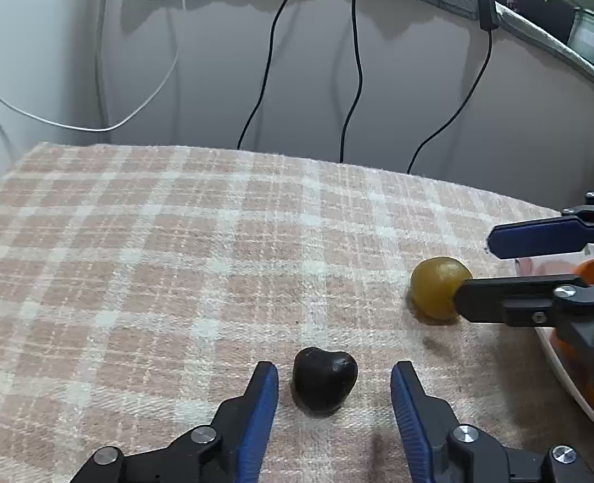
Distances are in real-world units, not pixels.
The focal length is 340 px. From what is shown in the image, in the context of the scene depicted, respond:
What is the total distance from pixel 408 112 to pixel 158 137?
33.7cm

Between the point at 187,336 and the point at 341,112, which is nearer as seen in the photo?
the point at 187,336

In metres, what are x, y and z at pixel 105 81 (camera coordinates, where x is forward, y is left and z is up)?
(0.356, 0.254, 0.216)

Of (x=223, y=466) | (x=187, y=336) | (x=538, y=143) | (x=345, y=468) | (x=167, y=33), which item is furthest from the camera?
(x=538, y=143)

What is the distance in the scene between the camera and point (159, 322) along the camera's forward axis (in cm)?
13.8

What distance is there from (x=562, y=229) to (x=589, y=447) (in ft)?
0.406

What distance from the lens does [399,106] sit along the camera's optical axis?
1.332 ft

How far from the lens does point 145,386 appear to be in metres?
0.116

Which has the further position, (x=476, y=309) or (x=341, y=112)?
(x=341, y=112)

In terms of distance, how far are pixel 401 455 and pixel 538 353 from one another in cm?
11.2

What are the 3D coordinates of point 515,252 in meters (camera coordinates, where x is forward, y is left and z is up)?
(0.147, -0.111, -0.003)

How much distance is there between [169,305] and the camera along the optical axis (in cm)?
14.5

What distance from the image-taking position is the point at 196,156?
0.778 feet

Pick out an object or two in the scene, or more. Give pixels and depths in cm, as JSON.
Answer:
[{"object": "dark fruit", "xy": [325, 378], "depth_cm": 11.4}, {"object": "checked table", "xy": [133, 259], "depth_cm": 16.1}]

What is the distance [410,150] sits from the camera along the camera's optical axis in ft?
1.482

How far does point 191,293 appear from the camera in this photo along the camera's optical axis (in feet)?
0.501

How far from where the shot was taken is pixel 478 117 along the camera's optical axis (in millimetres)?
407
